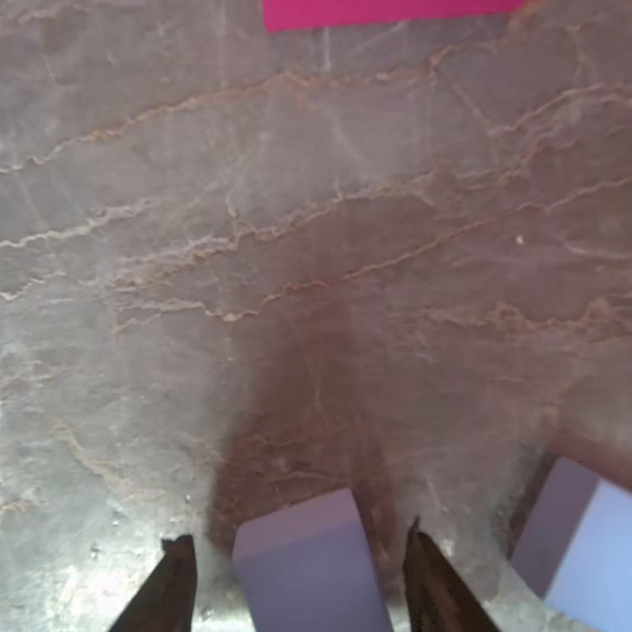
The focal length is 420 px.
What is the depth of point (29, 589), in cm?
10.4
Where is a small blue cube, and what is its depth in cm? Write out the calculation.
Position in the image: (315, 593)
Endpoints: (250, 611), (375, 567)
Apparent size = sqrt((375 - 250)^2 + (611 - 567)^2) = 133 px
True size: about 2.8 cm
Depth = focal length * true size / apparent size = 420 * 2.8 / 133 = 8.8 cm
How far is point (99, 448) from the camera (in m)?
0.103
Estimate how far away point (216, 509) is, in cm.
10.4
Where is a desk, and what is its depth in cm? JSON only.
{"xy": [290, 218], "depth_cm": 10.2}
